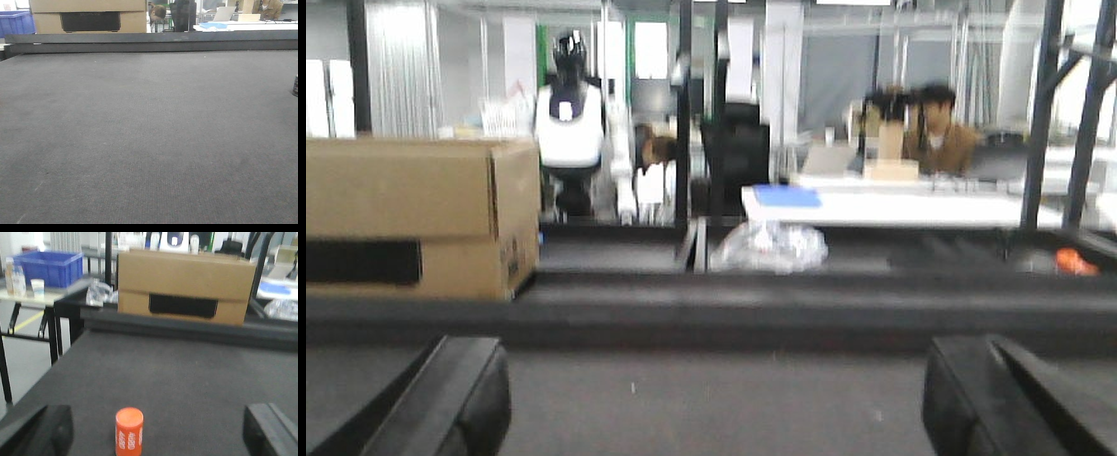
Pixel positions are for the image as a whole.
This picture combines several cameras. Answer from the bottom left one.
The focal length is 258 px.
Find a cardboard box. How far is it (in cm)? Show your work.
Location: (185, 287)
Endpoints: (118, 279), (249, 292)
Span in the image = √((249 − 118)² + (292 − 279)²) = 132 px
Physical span ≈ 44.1 cm
Depth = focal length × physical span / span in the image = 258 × 44.1 / 132 = 86.2 cm
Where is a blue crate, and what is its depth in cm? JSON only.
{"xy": [49, 268], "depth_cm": 138.4}
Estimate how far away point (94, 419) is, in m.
0.520
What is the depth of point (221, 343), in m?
0.918
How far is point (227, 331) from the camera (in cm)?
89.3
